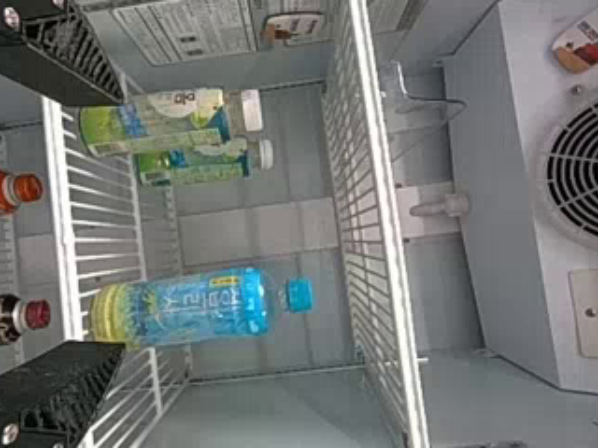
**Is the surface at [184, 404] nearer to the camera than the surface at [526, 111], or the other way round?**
the surface at [526, 111]

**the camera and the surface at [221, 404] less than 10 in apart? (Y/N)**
N

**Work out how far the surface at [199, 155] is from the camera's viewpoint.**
20.2 in

